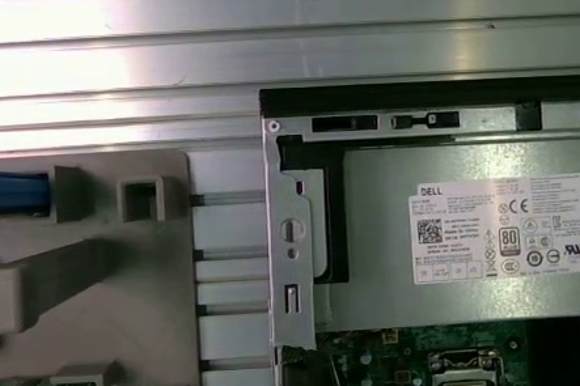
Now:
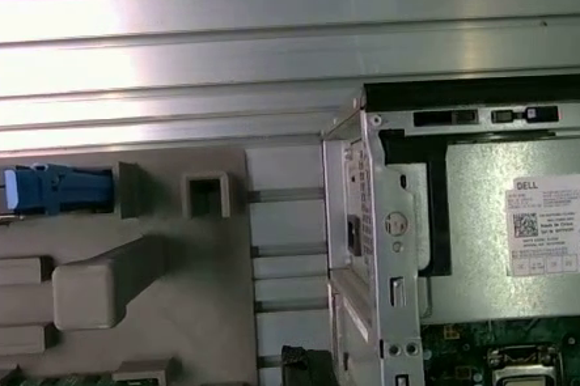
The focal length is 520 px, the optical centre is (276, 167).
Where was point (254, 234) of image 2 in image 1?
[197, 238]
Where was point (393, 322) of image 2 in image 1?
[287, 329]
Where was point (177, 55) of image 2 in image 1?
[124, 58]
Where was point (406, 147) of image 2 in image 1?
[303, 153]
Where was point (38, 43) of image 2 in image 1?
out of view
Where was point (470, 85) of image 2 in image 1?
[374, 91]
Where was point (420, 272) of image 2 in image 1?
[317, 279]
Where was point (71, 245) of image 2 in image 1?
[14, 248]
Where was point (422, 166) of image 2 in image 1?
[319, 172]
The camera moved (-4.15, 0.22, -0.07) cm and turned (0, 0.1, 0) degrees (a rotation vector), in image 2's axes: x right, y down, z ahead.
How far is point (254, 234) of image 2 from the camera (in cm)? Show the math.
In image 1: (197, 238)
Lens distortion: small
With the camera's turn undone = (197, 238) rotated by (0, -0.1, 0) degrees = (196, 238)
Disparity in x = 196 - 254 = -58 px
Pixels from centre = 196 - 276 = -80 px
Depth = (focal length * move right - pixels from centre * move ahead) / disparity = (520 * (-4.15) - (-80) * (-0.07)) / (-58) = (-2158 - 5.6) / (-58) = -2163.6 / (-58) = 37.3 cm
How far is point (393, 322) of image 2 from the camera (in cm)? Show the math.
In image 1: (287, 329)
Lens distortion: small
With the camera's turn undone = (287, 329) rotated by (0, -0.1, 0) degrees = (286, 329)
Disparity in x = 286 - 393 = -107 px
Pixels from centre = 286 - 276 = 10 px
Depth = (focal length * move right - pixels from centre * move ahead) / disparity = (520 * (-4.15) - 10 * (-0.07)) / (-107) = (-2158 - (-0.7)) / (-107) = -2157.3 / (-107) = 20.2 cm
